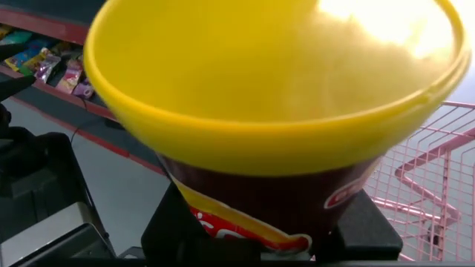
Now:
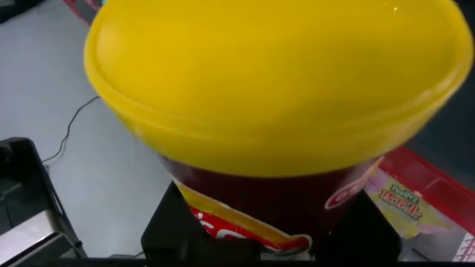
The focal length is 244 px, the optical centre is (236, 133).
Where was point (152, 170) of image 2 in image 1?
[98, 192]
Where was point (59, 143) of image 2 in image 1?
out of view
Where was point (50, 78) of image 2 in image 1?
out of view
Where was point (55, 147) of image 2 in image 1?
out of view
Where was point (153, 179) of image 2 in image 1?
[101, 200]
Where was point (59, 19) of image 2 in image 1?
out of view
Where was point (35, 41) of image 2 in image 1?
out of view
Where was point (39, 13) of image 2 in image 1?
out of view
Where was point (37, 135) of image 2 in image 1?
out of view
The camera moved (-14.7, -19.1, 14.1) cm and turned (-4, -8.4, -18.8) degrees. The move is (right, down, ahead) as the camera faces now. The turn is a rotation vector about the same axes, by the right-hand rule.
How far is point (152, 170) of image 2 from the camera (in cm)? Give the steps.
Match in image 1: (98, 192)
Lens distortion: small
With the camera's turn undone = (98, 192) rotated by (4, 8.4, 18.8) degrees = (134, 133)
Shift in y = 133 - 170 = -37 px
Pixels from centre = 133 - 133 = 0 px
Depth = (focal length * move down - pixels from centre * move ahead) / shift = (244 * (-19.1) - 0 * 14.1) / (-37) = (-4660.4 - 0) / (-37) = -4660.4 / (-37) = 126.0 cm
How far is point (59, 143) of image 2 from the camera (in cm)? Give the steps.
Match in image 1: out of view, so can't triangulate
Depth ≈ 139.1 cm
